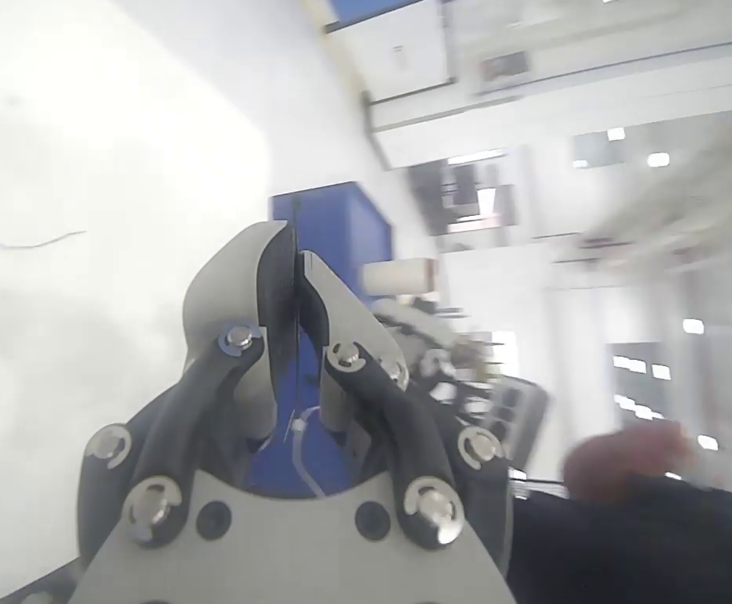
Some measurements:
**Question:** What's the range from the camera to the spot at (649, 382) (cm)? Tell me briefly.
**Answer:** The camera is 705 centimetres from the spot at (649, 382).

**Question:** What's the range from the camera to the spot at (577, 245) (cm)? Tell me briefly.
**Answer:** Looks like 715 centimetres.

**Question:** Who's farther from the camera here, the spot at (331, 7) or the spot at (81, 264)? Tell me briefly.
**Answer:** It's the spot at (331, 7).

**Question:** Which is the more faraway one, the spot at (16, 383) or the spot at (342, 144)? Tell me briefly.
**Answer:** That would be the spot at (342, 144).

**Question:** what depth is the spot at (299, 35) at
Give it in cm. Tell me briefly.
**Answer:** Roughly 278 centimetres from the viewpoint.

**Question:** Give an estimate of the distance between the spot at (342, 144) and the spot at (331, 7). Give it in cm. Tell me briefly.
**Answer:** About 124 centimetres, straight-line.

